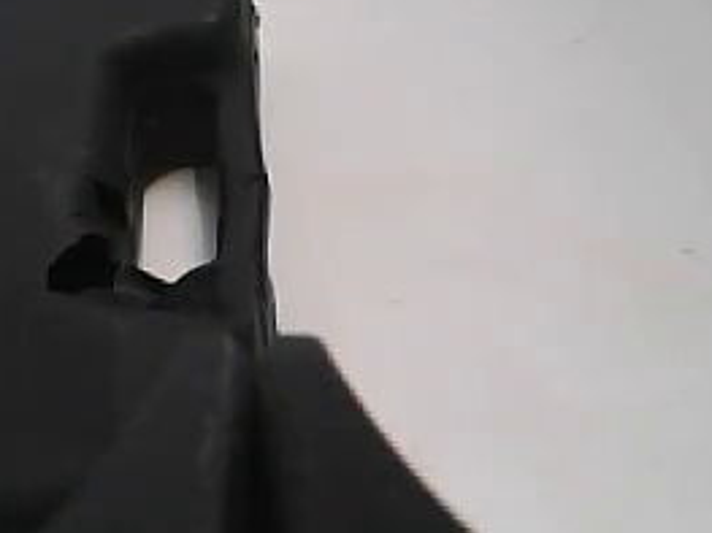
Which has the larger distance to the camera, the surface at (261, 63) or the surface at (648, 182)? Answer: the surface at (261, 63)
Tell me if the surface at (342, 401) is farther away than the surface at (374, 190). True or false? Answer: false
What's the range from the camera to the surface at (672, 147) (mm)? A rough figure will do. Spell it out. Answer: four hundred forty-six millimetres
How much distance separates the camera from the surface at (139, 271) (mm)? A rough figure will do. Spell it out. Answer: three hundred eighty-three millimetres
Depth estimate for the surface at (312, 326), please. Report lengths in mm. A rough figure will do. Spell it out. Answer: three hundred ninety millimetres
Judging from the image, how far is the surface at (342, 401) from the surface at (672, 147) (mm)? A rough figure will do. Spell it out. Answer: three hundred sixty-one millimetres
